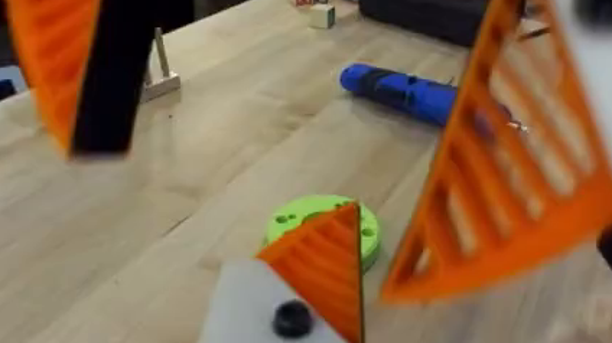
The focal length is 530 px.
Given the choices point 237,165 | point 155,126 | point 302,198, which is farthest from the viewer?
point 155,126

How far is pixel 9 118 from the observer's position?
59.8cm

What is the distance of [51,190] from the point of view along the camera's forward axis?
1.593 ft

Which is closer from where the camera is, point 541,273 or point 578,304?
point 578,304

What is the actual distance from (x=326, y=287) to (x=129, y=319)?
0.951ft

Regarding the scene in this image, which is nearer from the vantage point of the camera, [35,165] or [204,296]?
[204,296]

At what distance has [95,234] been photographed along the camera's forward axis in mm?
436

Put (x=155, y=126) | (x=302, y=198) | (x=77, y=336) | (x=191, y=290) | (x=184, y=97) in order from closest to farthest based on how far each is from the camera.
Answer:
(x=77, y=336), (x=191, y=290), (x=302, y=198), (x=155, y=126), (x=184, y=97)

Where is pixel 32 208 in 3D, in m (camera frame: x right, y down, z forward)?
(-0.227, 0.031, 0.466)

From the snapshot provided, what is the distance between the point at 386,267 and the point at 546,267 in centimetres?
12.8

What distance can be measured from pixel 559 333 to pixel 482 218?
10.66 inches

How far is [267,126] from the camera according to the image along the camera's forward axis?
58.5 centimetres

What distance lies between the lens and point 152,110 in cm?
61.3

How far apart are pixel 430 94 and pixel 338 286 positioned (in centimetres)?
48.7

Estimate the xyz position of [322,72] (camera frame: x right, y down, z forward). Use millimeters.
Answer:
(23, -131, 706)

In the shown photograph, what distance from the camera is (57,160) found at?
1.734ft

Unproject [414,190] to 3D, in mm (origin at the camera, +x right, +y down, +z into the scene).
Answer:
(102, 18, 481)

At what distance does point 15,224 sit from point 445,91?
42.2 cm

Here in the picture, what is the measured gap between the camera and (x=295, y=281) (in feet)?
0.369

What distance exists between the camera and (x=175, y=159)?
20.84 inches

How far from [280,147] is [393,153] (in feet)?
0.381

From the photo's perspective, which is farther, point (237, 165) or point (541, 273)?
point (237, 165)

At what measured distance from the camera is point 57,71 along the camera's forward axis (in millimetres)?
171
